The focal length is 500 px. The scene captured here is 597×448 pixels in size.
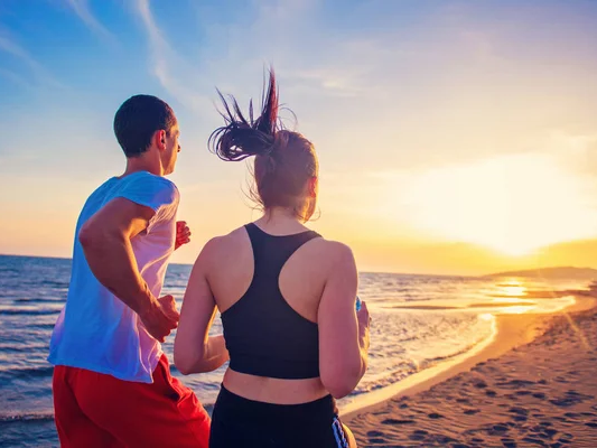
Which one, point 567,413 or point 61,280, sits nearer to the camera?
point 567,413

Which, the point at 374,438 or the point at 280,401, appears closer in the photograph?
the point at 280,401

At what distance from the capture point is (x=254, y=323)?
5.39 feet

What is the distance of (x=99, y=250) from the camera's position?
1754 millimetres

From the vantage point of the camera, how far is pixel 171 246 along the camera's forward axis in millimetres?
2140

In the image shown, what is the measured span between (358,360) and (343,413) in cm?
545

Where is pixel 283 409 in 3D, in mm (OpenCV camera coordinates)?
(-48, 608, 1632)

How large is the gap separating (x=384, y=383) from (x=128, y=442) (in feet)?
23.8

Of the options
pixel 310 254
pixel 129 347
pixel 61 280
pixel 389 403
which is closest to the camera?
pixel 310 254

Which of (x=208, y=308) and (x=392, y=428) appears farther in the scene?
(x=392, y=428)

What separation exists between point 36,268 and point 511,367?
212ft

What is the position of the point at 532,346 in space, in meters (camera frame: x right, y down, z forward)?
(5.56, 2.92, 11.95)

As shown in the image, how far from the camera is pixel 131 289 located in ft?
5.90

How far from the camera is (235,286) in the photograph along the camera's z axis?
1681 mm

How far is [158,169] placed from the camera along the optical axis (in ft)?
7.11

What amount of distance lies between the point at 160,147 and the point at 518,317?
72.4 feet

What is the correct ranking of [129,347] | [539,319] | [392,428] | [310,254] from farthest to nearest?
[539,319]
[392,428]
[129,347]
[310,254]

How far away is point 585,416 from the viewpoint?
573 cm

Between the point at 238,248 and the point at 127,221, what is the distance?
448 mm

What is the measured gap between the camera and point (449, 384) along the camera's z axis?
26.0ft

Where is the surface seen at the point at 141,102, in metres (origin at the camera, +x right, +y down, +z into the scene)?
(-0.68, -0.53, 2.15)

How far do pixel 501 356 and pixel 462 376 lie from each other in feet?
8.46

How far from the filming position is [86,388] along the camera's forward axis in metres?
1.88
